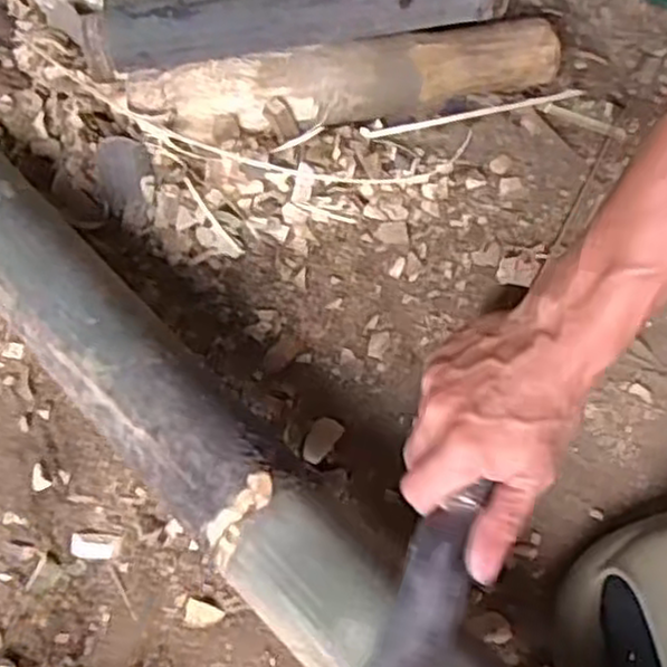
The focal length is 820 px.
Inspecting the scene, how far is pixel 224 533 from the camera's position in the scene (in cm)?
46.5

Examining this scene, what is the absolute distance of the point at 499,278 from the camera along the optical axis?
625 millimetres

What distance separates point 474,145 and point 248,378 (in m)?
0.275

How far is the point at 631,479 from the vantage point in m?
0.564

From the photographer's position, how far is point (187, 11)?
598 millimetres

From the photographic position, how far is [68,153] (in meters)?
0.660

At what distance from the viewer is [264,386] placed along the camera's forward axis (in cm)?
60.8

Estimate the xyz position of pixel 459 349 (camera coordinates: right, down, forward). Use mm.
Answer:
(69, 6, 449)

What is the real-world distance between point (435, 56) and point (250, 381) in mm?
303

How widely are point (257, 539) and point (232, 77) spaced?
36.5 centimetres

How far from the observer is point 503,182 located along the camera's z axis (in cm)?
66.0

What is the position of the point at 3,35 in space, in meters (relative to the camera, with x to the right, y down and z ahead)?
(-0.306, -0.280, 0.745)

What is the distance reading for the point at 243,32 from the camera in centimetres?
61.8

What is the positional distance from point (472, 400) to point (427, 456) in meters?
0.039

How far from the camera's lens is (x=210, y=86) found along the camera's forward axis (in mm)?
639

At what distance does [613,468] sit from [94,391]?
0.344 meters

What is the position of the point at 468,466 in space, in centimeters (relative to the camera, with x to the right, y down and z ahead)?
(6.8, 6.4, 42.0)
